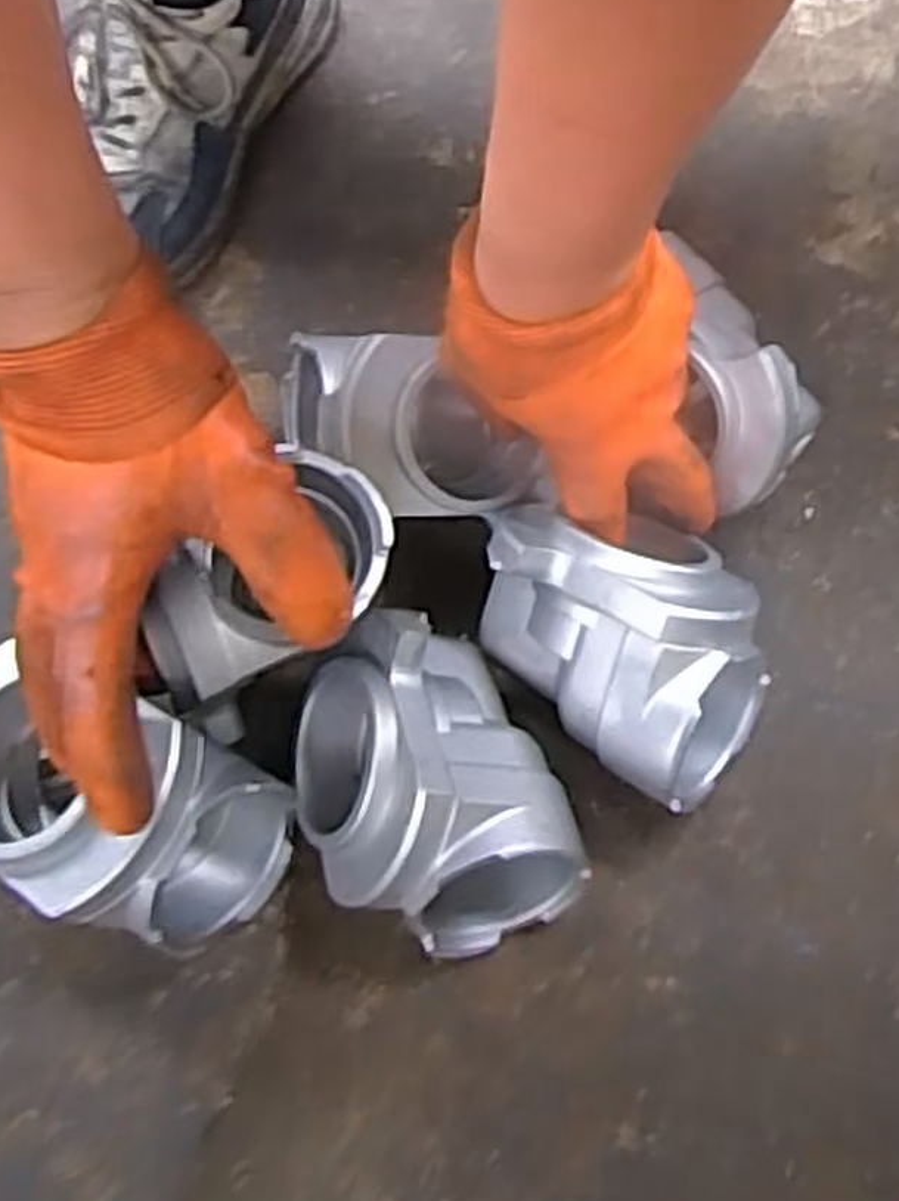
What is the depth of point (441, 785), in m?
0.42
